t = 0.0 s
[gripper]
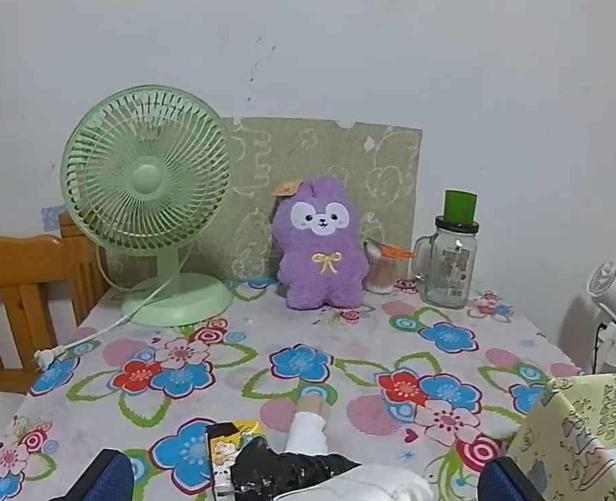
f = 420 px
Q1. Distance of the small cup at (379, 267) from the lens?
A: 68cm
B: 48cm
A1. A

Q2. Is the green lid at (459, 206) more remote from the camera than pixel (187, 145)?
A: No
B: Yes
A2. B

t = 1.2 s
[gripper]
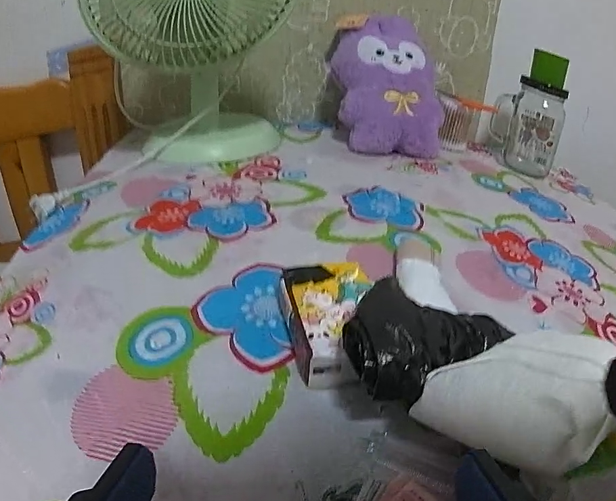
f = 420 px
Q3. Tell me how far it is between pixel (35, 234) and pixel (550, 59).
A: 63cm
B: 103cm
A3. A

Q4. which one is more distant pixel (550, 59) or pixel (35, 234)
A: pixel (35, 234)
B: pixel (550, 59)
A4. B

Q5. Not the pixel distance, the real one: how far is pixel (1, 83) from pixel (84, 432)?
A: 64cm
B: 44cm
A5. A

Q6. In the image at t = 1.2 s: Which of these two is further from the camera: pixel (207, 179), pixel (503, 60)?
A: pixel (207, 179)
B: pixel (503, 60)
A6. B

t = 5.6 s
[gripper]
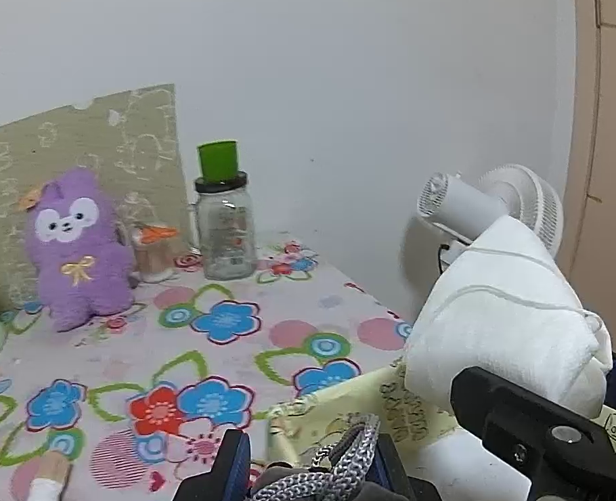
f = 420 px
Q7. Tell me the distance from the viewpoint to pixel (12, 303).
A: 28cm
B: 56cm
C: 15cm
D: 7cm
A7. B

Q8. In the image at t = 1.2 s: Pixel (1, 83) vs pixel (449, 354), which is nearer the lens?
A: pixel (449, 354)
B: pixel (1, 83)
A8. A

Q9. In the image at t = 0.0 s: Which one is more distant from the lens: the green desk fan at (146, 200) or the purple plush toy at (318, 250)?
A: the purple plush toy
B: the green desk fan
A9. A

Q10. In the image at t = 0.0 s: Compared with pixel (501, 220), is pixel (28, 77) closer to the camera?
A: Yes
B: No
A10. A

